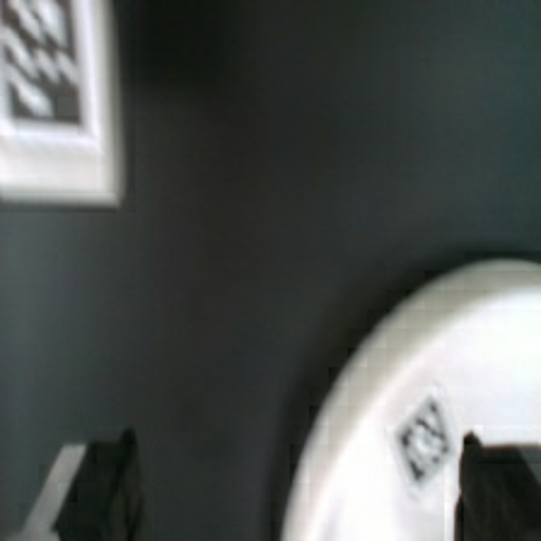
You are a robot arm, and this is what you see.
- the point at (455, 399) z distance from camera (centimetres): 17.4
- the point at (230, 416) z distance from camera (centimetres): 16.7
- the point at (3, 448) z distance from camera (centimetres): 15.8
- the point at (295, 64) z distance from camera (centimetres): 14.1
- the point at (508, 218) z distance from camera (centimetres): 16.3
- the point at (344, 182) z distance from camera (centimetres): 15.2
